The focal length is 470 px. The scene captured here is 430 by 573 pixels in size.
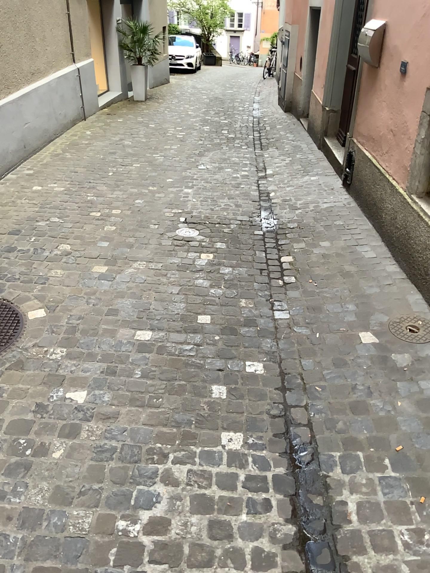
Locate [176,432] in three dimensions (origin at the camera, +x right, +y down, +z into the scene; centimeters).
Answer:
(-16, 65, 202)

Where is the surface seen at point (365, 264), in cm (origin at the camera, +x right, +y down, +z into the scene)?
(106, -11, 333)

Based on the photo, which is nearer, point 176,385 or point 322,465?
point 322,465

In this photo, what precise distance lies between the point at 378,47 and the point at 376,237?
151 centimetres

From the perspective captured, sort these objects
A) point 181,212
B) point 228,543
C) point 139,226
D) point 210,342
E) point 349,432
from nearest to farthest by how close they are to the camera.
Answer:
point 228,543 < point 349,432 < point 210,342 < point 139,226 < point 181,212

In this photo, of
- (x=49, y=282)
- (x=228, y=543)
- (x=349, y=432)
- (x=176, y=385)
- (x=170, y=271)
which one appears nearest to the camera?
(x=228, y=543)

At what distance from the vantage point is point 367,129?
4055 millimetres

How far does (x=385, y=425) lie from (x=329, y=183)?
336 centimetres

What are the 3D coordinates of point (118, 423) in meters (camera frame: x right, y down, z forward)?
(-0.41, 0.62, 2.05)

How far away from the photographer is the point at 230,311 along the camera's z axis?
287 cm

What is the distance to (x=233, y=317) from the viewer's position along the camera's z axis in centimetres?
281

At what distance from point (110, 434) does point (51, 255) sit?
1803 millimetres

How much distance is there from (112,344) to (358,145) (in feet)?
9.91

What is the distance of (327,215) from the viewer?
421 centimetres

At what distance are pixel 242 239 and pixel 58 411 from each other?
213 centimetres

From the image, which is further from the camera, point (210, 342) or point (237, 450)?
point (210, 342)

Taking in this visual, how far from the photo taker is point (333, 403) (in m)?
2.18

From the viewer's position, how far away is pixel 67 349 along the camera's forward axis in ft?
8.13

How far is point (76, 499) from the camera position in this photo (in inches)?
67.6

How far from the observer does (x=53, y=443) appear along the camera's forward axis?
193 centimetres

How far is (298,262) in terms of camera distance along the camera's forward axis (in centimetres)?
343

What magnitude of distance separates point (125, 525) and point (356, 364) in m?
1.34

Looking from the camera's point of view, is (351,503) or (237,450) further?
(237,450)
